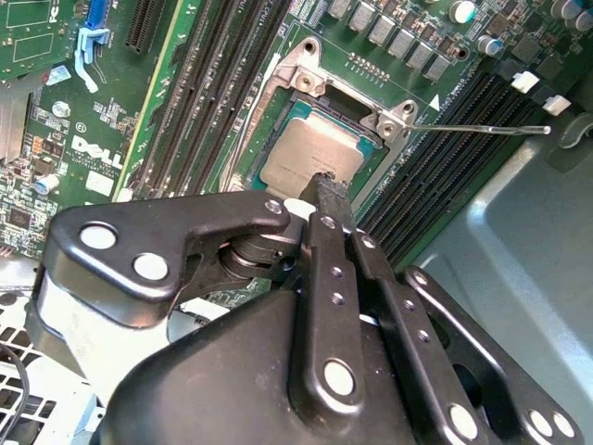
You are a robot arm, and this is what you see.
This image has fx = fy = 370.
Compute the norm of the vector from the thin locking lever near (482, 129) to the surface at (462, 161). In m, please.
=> 0.058m
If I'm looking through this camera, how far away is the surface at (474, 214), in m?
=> 0.204m
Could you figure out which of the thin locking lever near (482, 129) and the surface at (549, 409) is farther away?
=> The thin locking lever near (482, 129)
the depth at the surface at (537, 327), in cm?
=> 14.4cm
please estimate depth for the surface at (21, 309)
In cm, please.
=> 26.4cm
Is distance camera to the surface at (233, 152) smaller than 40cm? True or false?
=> True
